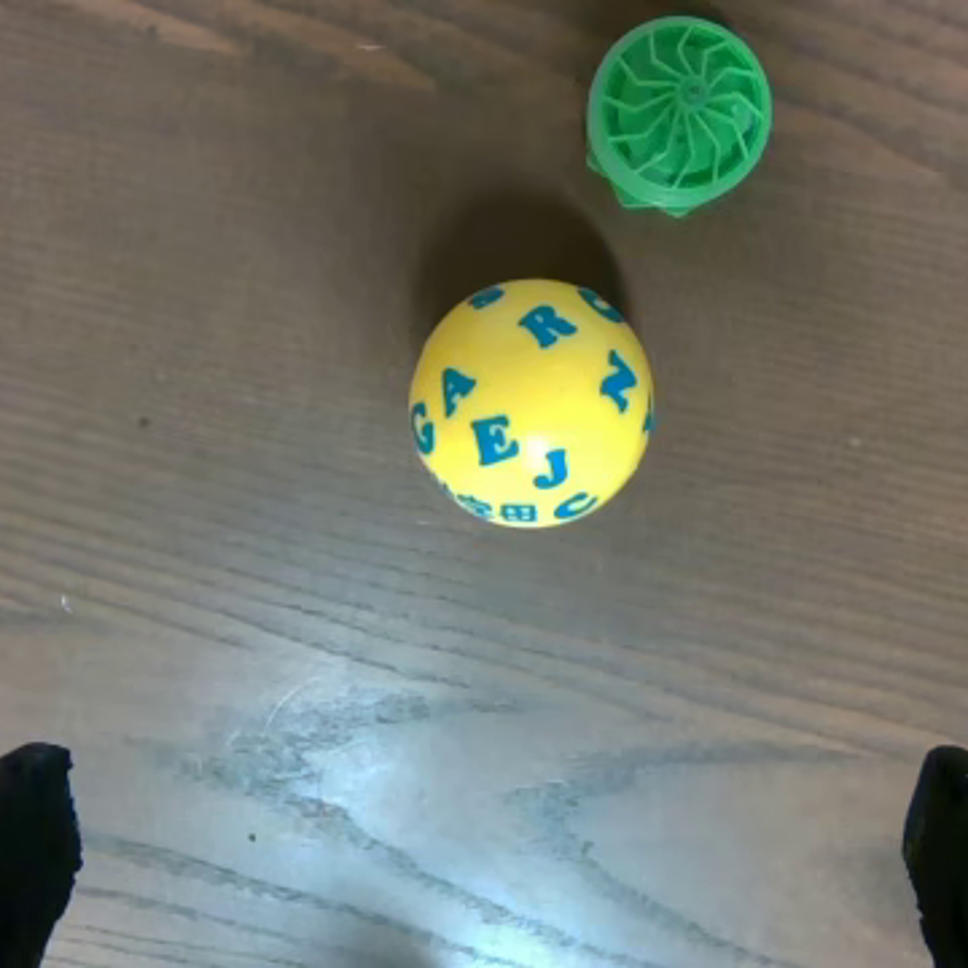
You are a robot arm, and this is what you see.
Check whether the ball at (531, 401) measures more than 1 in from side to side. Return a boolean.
true
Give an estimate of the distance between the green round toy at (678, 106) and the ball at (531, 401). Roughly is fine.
Somewhere around 4 in.
